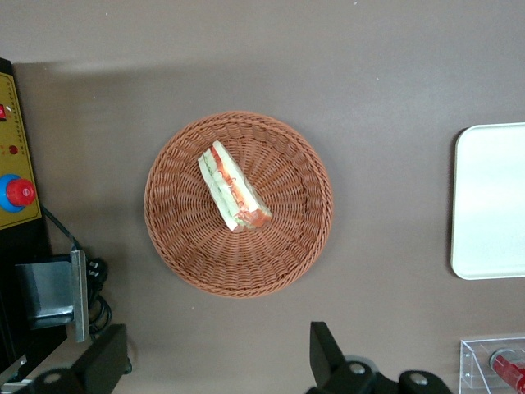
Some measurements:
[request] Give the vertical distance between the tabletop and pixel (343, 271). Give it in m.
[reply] 0.000
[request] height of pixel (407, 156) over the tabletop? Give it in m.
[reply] 0.000
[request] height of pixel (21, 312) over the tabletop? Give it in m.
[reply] 0.090
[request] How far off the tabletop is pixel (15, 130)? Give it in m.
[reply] 0.037
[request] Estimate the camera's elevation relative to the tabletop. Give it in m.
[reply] 0.538
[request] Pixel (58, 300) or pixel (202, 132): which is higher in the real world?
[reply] pixel (58, 300)
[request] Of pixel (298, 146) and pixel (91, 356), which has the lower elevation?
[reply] pixel (298, 146)
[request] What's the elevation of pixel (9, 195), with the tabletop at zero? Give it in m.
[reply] 0.091
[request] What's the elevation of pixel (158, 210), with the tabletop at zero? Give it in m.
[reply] 0.039
